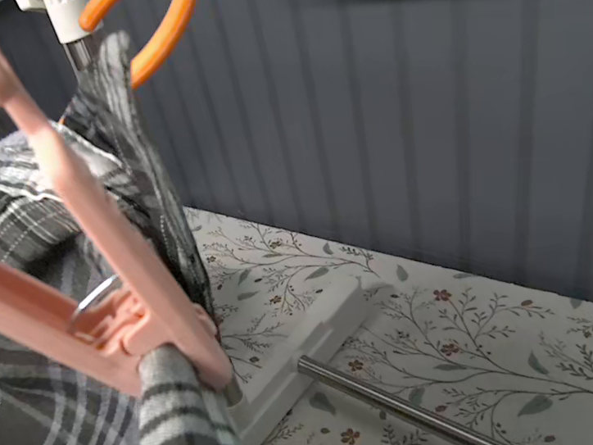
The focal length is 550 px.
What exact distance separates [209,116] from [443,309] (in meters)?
0.391

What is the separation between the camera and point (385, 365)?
54.6 cm

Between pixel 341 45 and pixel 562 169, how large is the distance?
0.231 metres

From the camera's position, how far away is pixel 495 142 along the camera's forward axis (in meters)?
0.546

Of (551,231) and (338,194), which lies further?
(338,194)

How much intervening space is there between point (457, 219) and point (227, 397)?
542mm

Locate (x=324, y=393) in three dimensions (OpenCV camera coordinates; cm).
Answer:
(2.5, 15.6, 52.9)

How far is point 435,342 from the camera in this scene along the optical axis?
0.553 metres

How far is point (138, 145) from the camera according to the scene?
12.9cm

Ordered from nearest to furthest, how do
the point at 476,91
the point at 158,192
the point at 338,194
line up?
the point at 158,192, the point at 476,91, the point at 338,194

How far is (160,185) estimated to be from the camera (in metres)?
0.128

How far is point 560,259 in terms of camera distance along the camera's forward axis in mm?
568

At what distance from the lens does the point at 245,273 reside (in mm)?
714

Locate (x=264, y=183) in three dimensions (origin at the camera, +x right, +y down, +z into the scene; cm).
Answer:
(-4.9, -4.7, 76.6)

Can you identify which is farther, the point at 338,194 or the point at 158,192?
the point at 338,194

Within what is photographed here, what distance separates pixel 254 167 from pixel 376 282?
23.2 centimetres

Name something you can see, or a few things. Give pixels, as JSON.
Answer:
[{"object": "salmon-pink clothespin", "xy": [108, 320]}]

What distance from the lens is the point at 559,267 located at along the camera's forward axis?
1.879 ft
